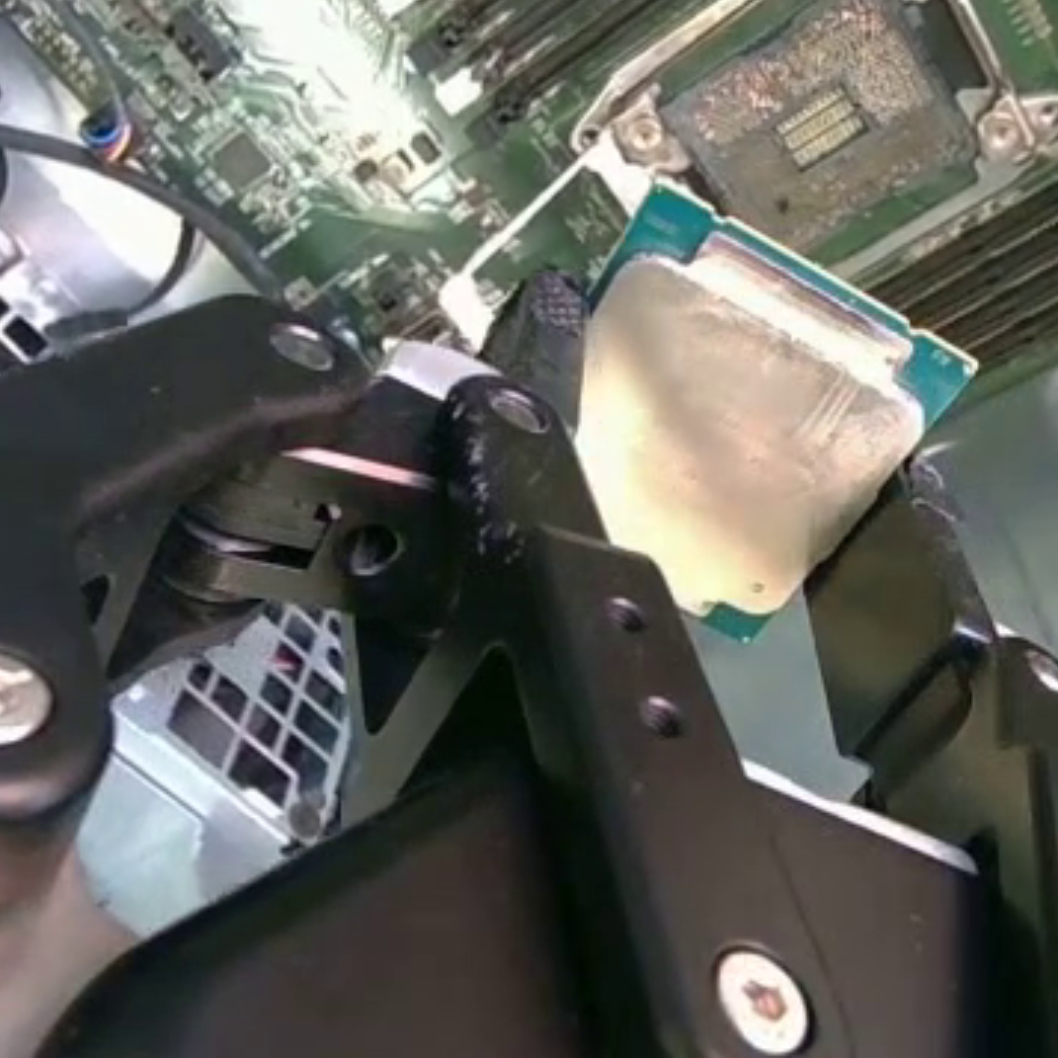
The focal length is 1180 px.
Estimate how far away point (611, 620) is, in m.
0.084
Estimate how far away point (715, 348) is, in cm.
13.6
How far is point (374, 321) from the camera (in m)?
0.312
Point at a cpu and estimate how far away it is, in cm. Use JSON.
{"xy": [760, 454], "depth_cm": 14.4}
